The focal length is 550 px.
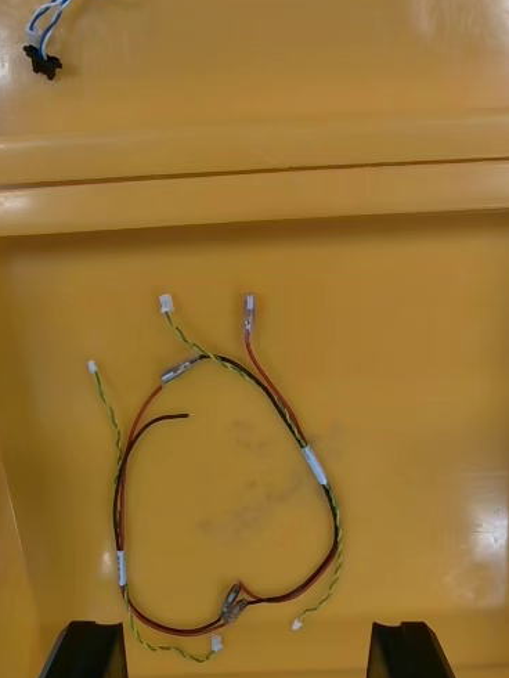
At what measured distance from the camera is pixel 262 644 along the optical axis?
0.314 meters

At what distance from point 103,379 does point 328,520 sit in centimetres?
14.1

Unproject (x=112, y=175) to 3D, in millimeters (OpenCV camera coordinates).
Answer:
(-47, -54, 183)

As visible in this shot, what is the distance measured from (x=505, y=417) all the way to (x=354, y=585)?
0.415 feet

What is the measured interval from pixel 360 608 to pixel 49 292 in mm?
244

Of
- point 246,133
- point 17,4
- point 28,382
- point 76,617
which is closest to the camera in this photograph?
point 246,133

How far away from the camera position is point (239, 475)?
0.930 ft

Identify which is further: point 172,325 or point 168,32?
point 172,325

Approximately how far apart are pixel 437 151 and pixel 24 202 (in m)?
0.138

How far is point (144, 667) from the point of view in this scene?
1.043ft

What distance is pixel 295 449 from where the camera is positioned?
280mm

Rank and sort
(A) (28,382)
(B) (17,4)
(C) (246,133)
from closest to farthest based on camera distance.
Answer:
(C) (246,133) < (B) (17,4) < (A) (28,382)

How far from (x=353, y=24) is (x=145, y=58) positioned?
0.283ft

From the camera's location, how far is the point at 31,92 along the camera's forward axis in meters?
0.235

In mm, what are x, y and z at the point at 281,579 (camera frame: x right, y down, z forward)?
(15, 136, 301)

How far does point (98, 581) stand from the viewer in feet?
0.985

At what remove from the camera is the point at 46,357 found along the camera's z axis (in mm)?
265

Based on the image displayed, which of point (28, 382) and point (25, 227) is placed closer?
point (25, 227)

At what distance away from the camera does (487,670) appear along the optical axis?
1.044ft

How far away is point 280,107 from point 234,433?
15.3 cm

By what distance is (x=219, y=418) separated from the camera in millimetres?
275

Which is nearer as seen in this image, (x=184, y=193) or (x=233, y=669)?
(x=184, y=193)

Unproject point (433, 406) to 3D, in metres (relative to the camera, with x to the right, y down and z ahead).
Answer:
(0.090, 0.034, 0.275)
